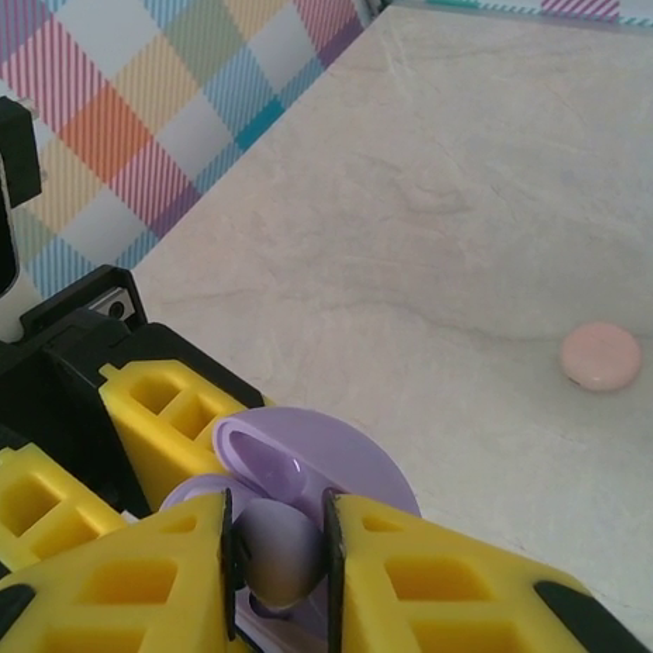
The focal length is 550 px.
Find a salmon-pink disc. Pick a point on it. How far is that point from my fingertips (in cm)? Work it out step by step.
Where the fingertips would meet: at (280, 525), depth ≈ 9.3 cm
Salmon-pink disc: at (600, 356), depth ≈ 37.9 cm
Forward = object depth - fingertip depth = 37.9 - 9.3 = 28.6 cm
Right of the fingertips ≈ 22.5 cm
Down from the fingertips ≈ -0.8 cm
Straight-line distance = sqrt(forward^2 + right^2 + down^2) = sqrt(28.6^2 + 22.5^2 + (-0.8)^2) = 36.4 cm
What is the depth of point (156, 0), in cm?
63.1
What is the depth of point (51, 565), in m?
0.067
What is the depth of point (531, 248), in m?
0.463
